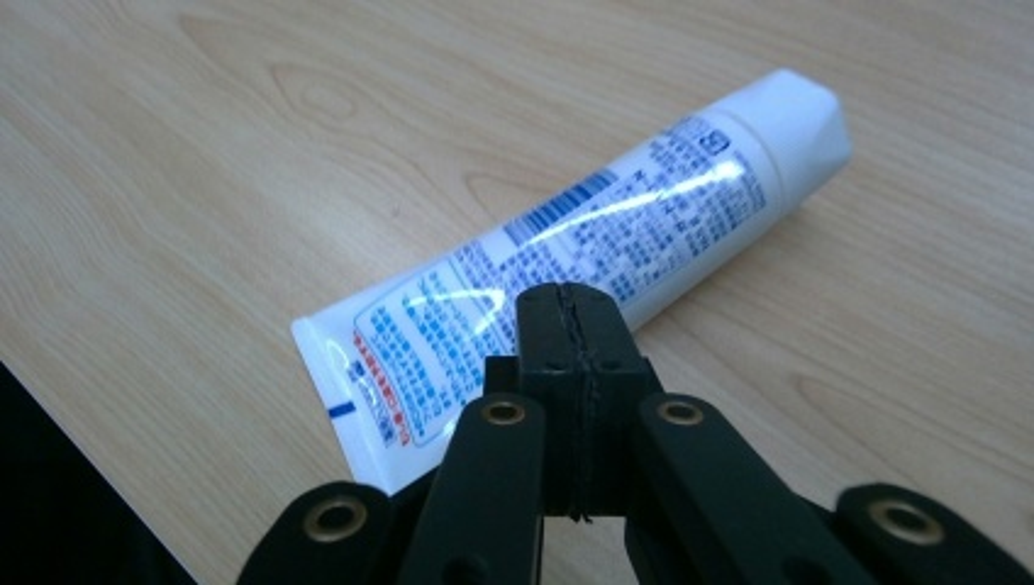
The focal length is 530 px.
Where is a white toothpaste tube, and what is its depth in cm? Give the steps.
Position in the image: (645, 225)
Edges: (329, 415), (848, 143)
Size in pixels = √((848 − 329)² + (415 − 143)²) = 586 px
True size ≈ 15.2 cm
Distance = focal length × true size / size in pixels = 530 × 15.2 / 586 = 13.7 cm
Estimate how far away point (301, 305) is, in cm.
16.1
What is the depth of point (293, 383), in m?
0.151
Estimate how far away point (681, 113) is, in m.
0.188
